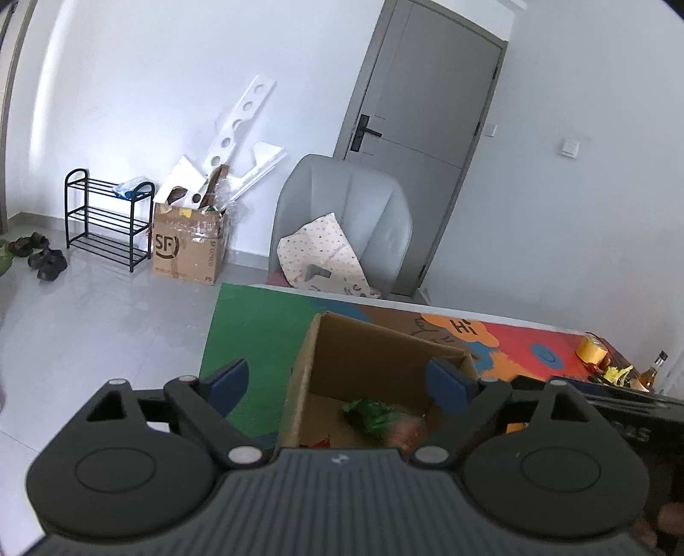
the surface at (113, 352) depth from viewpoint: 1.07 meters
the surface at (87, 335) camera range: 1.07 meters
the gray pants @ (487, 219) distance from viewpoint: no gray pants in this image
